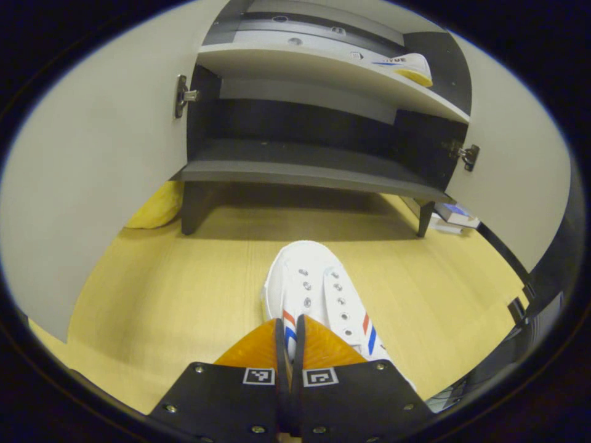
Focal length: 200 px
depth to the white shoe located at (319, 289) (centimetres): 16.3
estimated depth of the point at (159, 98) (centimetres): 10.9
distance from camera to the open shoe cabinet located at (301, 168) (centimetres): 25.6
